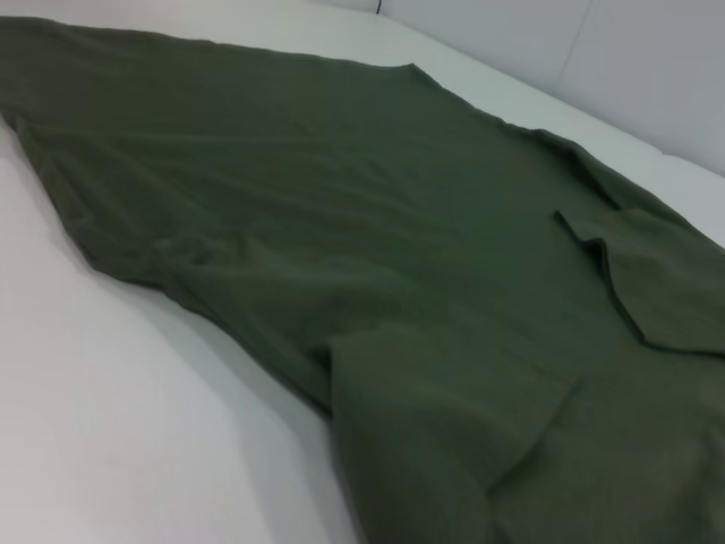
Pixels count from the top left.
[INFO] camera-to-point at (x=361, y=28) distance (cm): 107.3
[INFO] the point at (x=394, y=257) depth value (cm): 39.8
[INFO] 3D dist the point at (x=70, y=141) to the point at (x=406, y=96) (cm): 42.7
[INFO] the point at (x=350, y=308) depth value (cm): 32.5
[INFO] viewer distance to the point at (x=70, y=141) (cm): 41.7
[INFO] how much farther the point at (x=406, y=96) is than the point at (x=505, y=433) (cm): 47.8
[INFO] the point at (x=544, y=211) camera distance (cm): 54.5
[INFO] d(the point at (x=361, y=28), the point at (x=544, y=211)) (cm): 63.9
